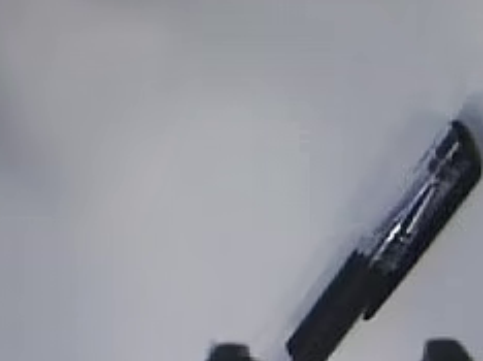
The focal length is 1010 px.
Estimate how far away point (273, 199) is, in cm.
23.9
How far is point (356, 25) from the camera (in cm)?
22.6
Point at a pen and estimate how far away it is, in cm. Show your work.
Position in the image: (376, 263)
Edge pixels: (356, 248), (400, 282)
Size in pixels = √((400 − 356)² + (282 − 248)²) = 56 px
Real size ≈ 1.3 cm
Distance from the camera = focal length × real size ÷ size in pixels = 1010 × 1.3 ÷ 56 = 23.4 cm
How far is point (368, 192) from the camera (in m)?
0.23
